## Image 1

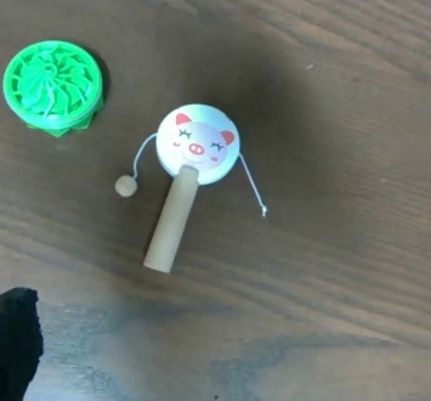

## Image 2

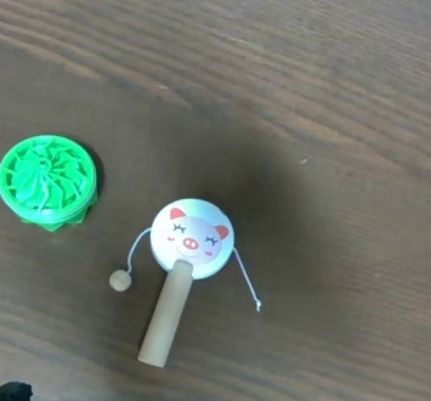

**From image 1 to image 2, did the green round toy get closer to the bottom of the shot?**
yes

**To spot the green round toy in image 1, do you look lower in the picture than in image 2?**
no

